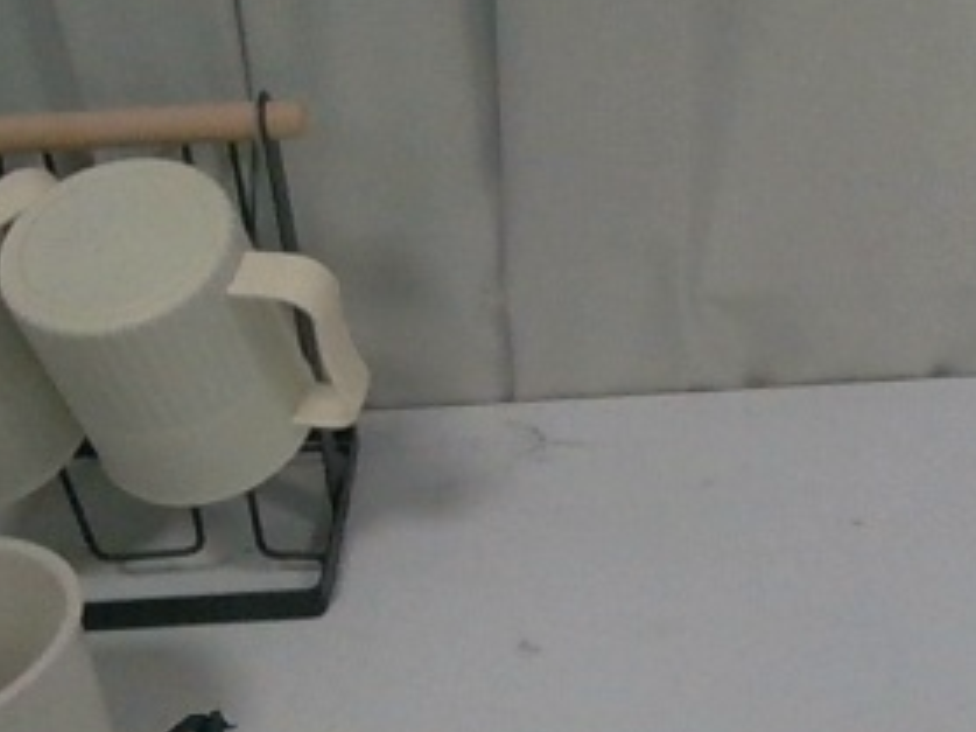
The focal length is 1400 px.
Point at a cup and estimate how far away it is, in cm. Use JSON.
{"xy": [159, 323], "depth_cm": 41.5}
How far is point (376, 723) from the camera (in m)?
0.474
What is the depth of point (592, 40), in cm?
52.8
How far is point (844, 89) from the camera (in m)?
0.556
